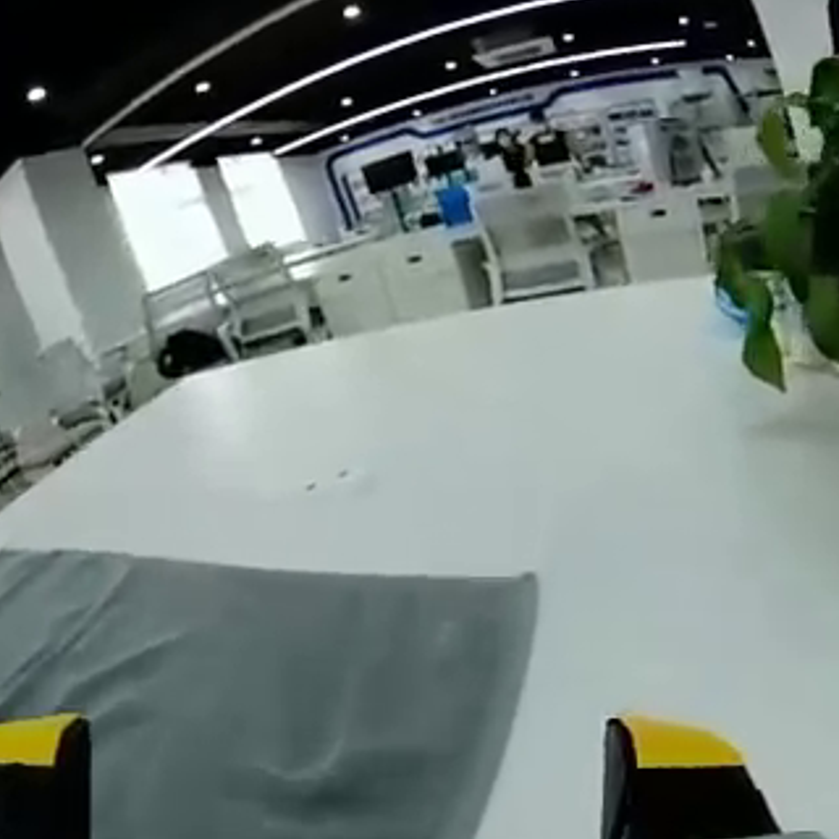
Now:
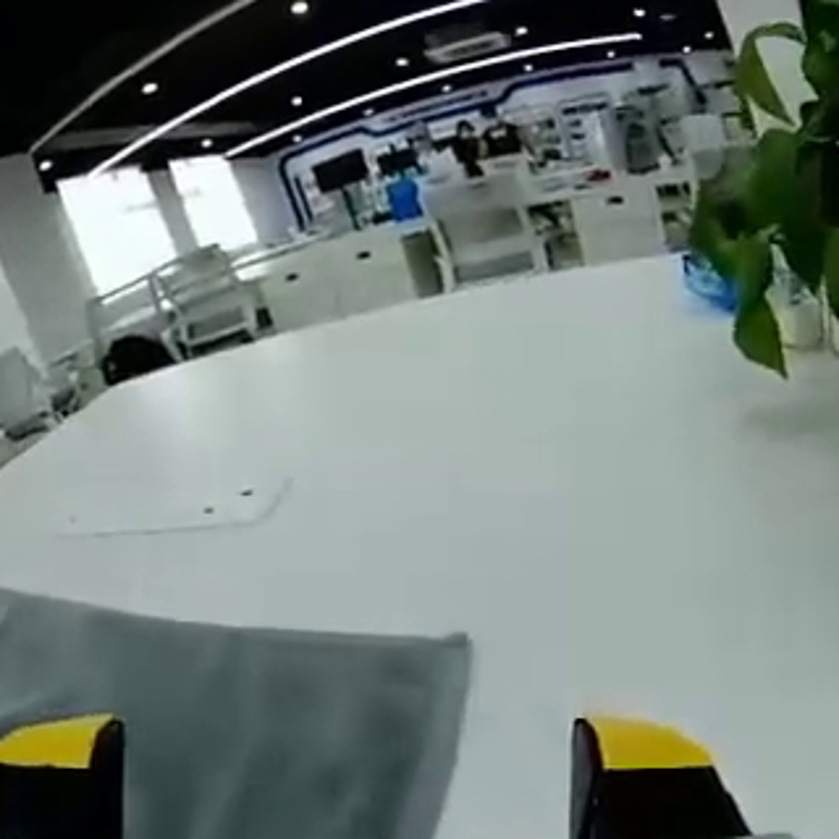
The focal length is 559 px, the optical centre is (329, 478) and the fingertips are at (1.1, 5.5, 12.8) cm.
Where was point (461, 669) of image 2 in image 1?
[530, 609]
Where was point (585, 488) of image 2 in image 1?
[618, 479]
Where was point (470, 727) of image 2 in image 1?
[534, 666]
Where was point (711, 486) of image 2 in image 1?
[719, 480]
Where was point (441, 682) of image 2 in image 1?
[514, 620]
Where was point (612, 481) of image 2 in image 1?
[639, 474]
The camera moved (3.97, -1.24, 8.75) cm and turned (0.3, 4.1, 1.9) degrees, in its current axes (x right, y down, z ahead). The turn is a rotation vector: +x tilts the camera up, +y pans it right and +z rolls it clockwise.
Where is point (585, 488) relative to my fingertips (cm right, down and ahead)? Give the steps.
Match in image 1: (618, 479)
Lens distortion: too large to triangulate
Depth ≈ 30.3 cm
Right of the camera ≈ 15.0 cm
Down from the camera ≈ 0.6 cm
From the fingertips = (right, down, depth) - fingertips = (15.0, 0.6, 30.3) - (1.1, 5.5, 12.8) = (13.9, -4.9, 17.5) cm
Between the fingers? no
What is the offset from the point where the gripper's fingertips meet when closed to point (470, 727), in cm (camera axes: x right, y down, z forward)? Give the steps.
Match in image 1: (534, 666)
Lens distortion: too large to triangulate
Depth ≈ 19.8 cm
Right of the camera ≈ 5.5 cm
Down from the camera ≈ 9.8 cm
From the fingertips = (right, down, depth) - fingertips = (5.5, 9.8, 19.8) - (1.1, 5.5, 12.8) = (4.4, 4.3, 7.0) cm
Between the fingers? no
